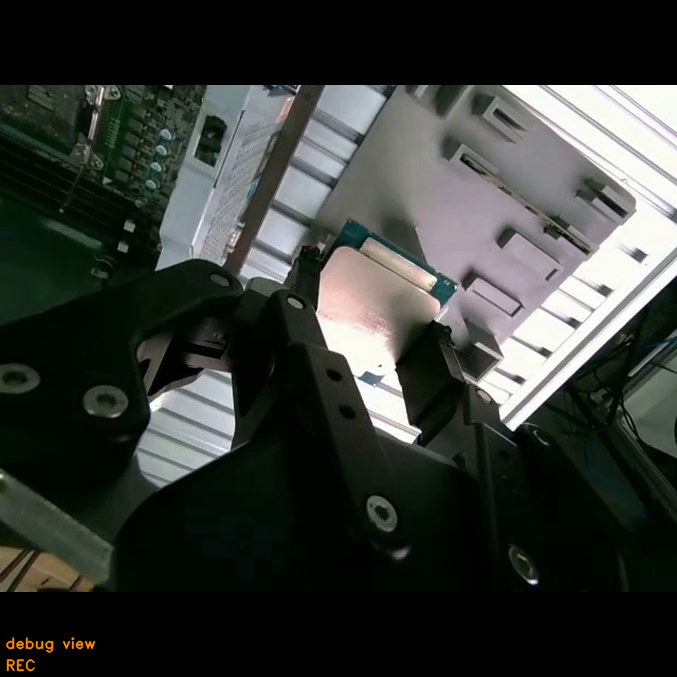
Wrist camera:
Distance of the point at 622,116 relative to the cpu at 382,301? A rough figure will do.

Around 303 mm

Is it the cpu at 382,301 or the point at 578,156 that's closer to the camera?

The cpu at 382,301

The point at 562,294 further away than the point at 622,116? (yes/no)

Yes

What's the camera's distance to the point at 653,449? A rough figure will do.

Around 1426 mm

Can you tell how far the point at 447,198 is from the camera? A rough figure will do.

Around 346 mm

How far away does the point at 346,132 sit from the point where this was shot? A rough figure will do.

Around 329 mm

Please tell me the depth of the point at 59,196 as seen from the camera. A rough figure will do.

Around 341 mm

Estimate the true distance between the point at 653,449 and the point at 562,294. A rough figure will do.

Around 1421 mm

